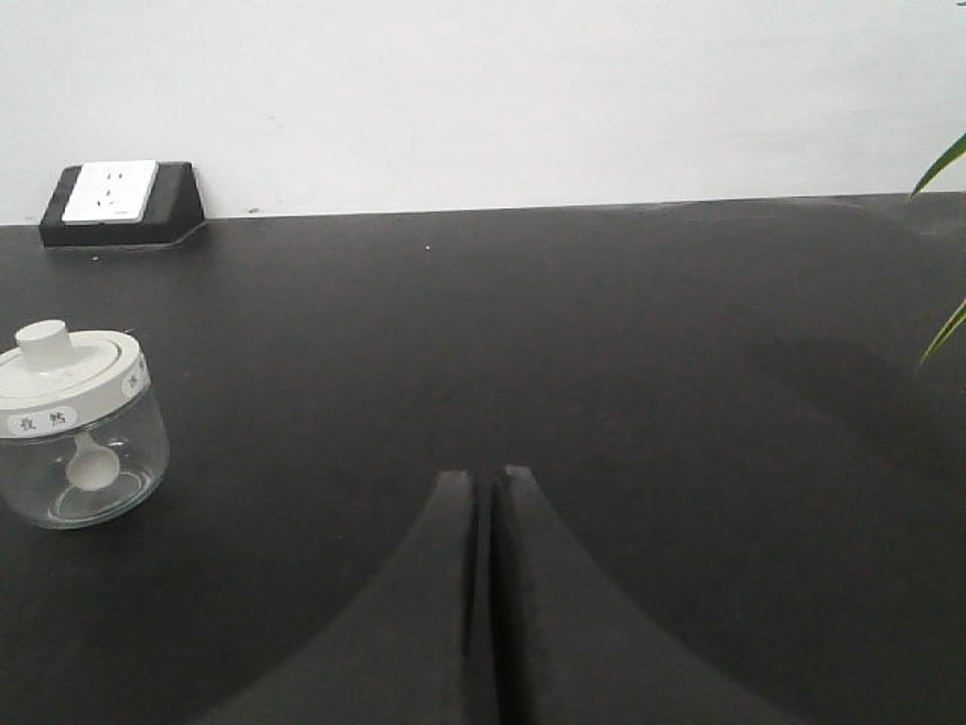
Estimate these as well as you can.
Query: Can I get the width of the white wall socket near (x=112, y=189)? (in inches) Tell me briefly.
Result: The physical width of the white wall socket near (x=112, y=189) comes out to 3.5 inches.
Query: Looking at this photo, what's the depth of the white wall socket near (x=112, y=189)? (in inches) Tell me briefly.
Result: From the lens, the white wall socket near (x=112, y=189) is about 32.7 inches away.
